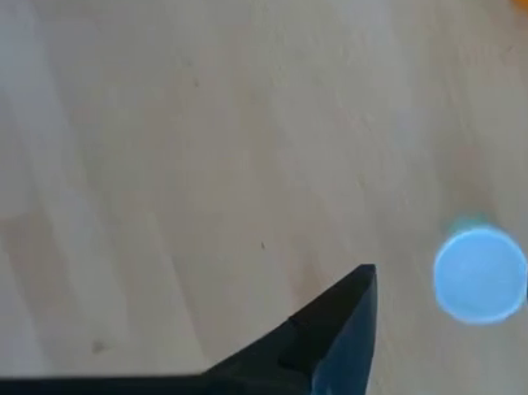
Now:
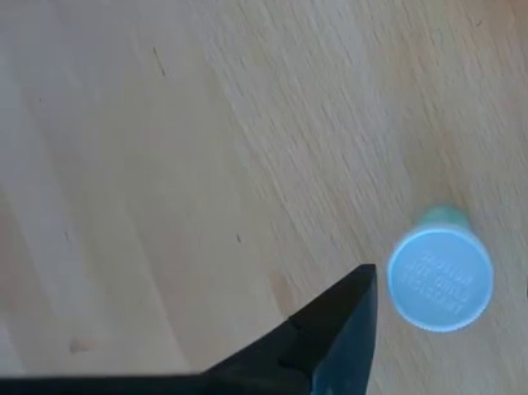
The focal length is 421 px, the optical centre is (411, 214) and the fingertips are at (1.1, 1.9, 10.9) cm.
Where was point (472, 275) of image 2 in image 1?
[508, 272]
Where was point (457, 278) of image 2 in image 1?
[494, 274]
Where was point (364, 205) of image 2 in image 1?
[399, 209]
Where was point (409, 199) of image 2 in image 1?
[441, 203]
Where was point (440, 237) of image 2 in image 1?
[480, 235]
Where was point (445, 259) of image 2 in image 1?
[484, 256]
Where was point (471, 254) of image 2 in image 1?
[510, 255]
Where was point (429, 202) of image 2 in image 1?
[460, 206]
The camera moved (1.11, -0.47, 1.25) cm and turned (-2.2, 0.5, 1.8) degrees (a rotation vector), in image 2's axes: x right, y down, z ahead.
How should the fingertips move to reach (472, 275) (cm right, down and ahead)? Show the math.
Same point in image 1: (508, 272)
Lens distortion: small
With the camera's turn undone = (508, 272) rotated by (2.2, -0.5, -1.8) degrees = (505, 253)
Disparity in x = 505 − 472 = 33 px
Pixels from centre = 505 − 411 = 94 px
Depth = (focal length × move right − pixels from centre × move ahead) ÷ disparity = (421 × 1.11 − 94 × 1.25) ÷ 33 = (467.31 − 117.5) ÷ 33 = 349.81 ÷ 33 = 10.6 cm
Right of the camera = (x − centre x) × depth ÷ focal length = (472 − 411) × 10.6 ÷ 421 = 1.5 cm
Down from the camera = (y − centre y) × depth ÷ focal length = (275 − 214) × 10.6 ÷ 421 = 1.5 cm
Offset = (right, down, depth) − fingertips = (1.5, 1.5, 10.6) − (1.1, 1.9, 10.9) = (0.4, -0.4, -0.3) cm
Between the fingers? yes
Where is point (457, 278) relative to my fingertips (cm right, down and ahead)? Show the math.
Same point in image 1: (494, 274)
Lens distortion: small
With the camera's turn undone = (494, 274) rotated by (2.2, -0.5, -1.8) degrees = (491, 255)
Disparity in x = 491 − 457 = 34 px
Pixels from centre = 491 − 411 = 80 px
Depth = (focal length × move right − pixels from centre × move ahead) ÷ disparity = (421 × 1.11 − 80 × 1.25) ÷ 34 = (467.31 − 100) ÷ 34 = 367.31 ÷ 34 = 10.8 cm
Right of the camera = (x − centre x) × depth ÷ focal length = (457 − 411) × 10.8 ÷ 421 = 1.2 cm
Down from the camera = (y − centre y) × depth ÷ focal length = (278 − 214) × 10.8 ÷ 421 = 1.6 cm
Offset = (right, down, depth) − fingertips = (1.2, 1.6, 10.8) − (1.1, 1.9, 10.9) = (0.1, -0.3, -0.1) cm
Between the fingers? yes
